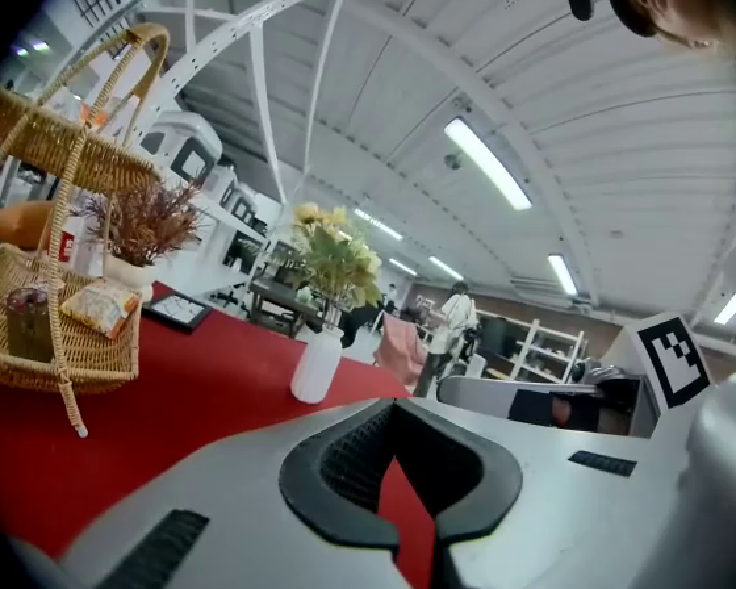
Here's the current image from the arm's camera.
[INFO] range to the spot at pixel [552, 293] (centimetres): 314.7
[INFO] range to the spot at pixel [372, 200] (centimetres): 422.5
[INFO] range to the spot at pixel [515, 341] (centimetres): 359.0
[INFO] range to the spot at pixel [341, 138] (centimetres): 259.0
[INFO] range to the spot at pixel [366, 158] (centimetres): 284.3
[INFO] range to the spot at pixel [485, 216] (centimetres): 279.5
